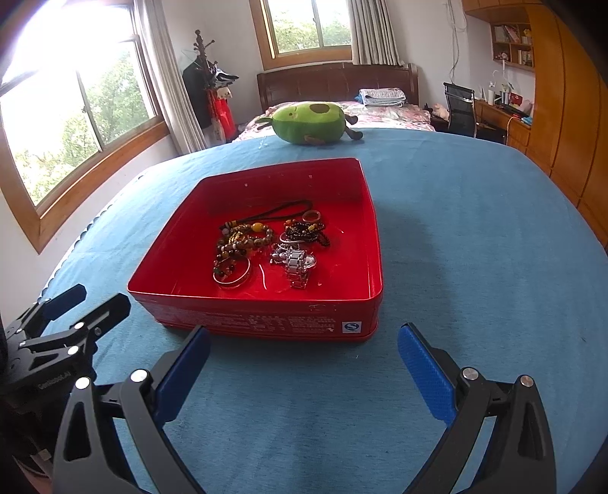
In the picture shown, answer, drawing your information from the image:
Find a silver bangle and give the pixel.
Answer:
(233, 279)

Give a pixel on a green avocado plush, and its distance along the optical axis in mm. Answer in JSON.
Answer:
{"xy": [310, 124], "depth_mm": 474}

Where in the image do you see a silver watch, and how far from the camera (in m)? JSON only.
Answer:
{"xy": [298, 266], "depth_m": 0.228}

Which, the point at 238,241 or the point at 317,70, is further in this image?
the point at 317,70

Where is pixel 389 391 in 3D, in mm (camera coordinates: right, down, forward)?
(70, 109, 159)

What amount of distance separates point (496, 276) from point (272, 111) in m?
2.59

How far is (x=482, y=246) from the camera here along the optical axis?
238 millimetres

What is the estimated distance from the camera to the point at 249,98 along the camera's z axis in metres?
2.28

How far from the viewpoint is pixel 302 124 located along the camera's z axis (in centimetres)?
47.9

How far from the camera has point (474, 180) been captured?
33.9cm

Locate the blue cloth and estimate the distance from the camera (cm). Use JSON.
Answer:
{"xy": [475, 247], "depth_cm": 23.8}

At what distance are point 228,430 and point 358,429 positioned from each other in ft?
0.35

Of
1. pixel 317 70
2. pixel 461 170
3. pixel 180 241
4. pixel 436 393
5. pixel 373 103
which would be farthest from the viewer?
pixel 317 70

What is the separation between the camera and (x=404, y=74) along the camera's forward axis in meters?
1.75

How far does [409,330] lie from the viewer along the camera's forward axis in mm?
97

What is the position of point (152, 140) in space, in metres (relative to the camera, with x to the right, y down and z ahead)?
(-1.227, -0.965, 1.425)

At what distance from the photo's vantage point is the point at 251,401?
6.73 inches

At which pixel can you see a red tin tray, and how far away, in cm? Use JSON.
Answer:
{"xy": [167, 262], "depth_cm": 26.4}

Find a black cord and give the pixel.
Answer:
(281, 211)

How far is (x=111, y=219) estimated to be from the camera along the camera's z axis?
490mm

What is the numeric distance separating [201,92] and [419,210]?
2.40m

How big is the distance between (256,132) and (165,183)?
1.58 metres

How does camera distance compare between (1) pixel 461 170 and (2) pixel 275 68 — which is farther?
(2) pixel 275 68
